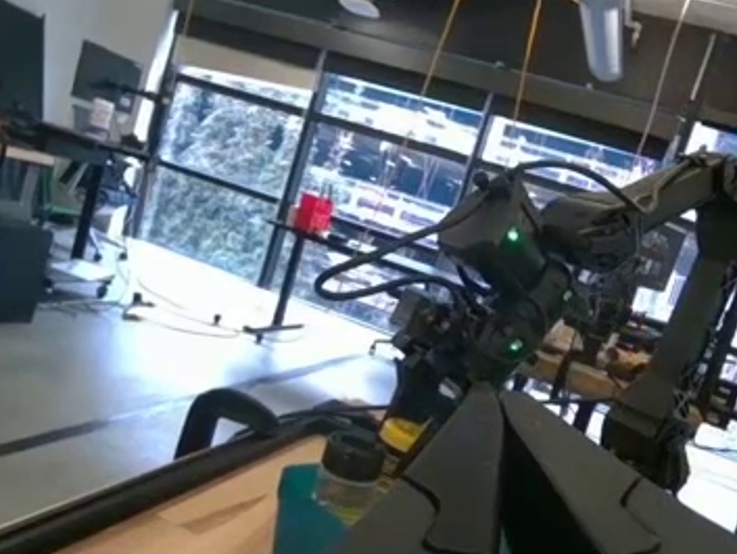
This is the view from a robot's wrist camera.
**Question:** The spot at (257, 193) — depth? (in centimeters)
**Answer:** It's roughly 519.7 centimeters from the lens.

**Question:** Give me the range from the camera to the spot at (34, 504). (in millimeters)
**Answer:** The spot at (34, 504) sits about 2061 millimeters away.

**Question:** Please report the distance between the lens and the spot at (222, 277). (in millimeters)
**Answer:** Roughly 5201 millimeters.

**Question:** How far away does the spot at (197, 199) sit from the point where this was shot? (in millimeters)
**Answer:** It's roughly 5379 millimeters from the lens.

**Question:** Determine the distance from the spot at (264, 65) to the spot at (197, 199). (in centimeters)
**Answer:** About 113.0 centimeters, straight-line.

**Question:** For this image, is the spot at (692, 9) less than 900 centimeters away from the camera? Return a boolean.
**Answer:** true

